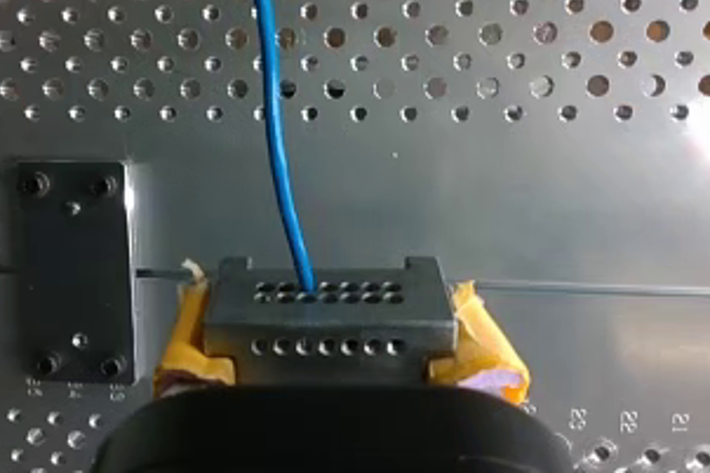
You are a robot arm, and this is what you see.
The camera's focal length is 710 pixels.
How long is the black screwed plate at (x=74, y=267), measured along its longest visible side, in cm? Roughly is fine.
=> 10 centimetres
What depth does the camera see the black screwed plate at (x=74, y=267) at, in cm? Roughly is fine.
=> 31 centimetres
